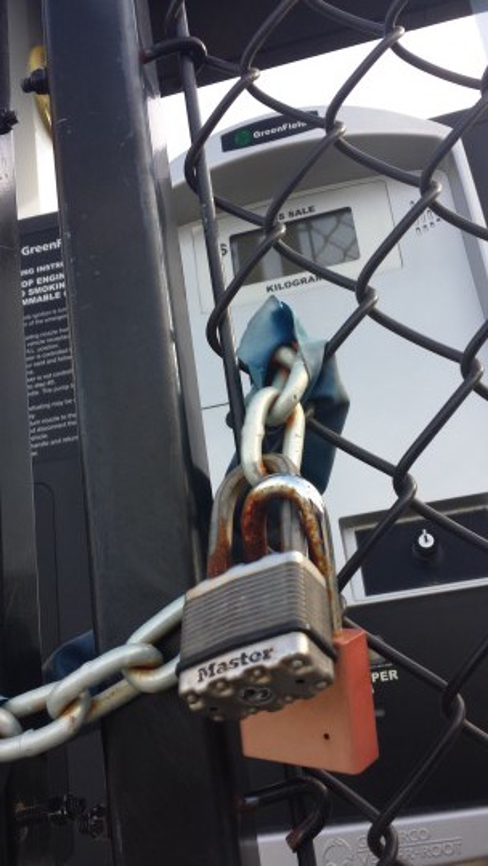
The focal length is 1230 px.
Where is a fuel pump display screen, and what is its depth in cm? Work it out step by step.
Pixel: (302, 239)
Opposite edges: (233, 262), (355, 231)
Apparent size = √((355 - 233)² + (262 - 231)²) = 126 px
Actual size ≈ 12.8 cm
Depth = focal length · actual size / apparent size = 1230 · 12.8 / 126 = 125.0 cm
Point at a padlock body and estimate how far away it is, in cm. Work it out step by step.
Pixel: (256, 639)
Opposite edges: (193, 709), (317, 570)
Apparent size = √((317 - 193)² + (709 - 570)²) = 186 px
Actual size ≈ 5.1 cm
Depth = focal length · actual size / apparent size = 1230 · 5.1 / 186 = 33.7 cm
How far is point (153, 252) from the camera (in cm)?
44.4
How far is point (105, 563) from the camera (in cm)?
41.9
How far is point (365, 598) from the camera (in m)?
1.015
